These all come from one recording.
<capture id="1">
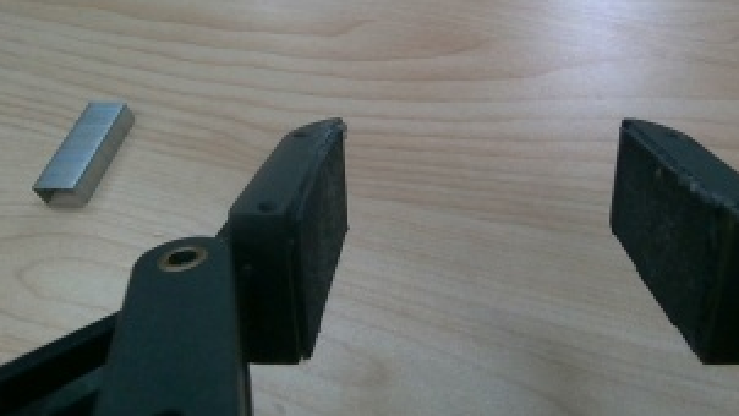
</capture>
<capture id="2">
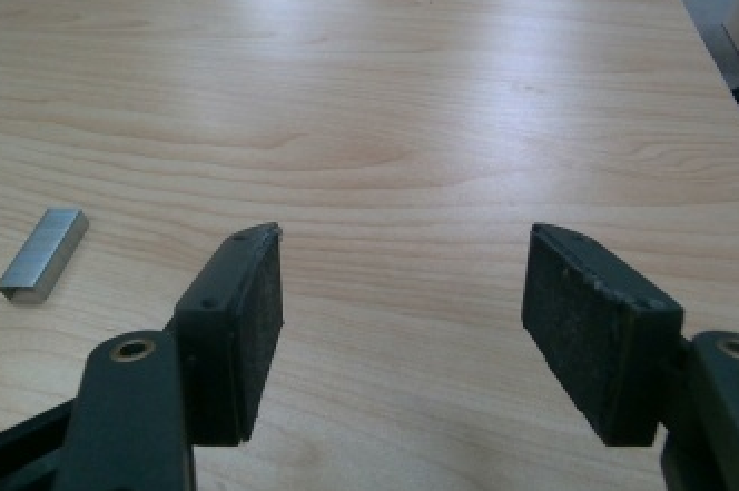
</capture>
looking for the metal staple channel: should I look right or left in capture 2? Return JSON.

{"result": "left"}

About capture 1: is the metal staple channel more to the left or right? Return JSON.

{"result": "left"}

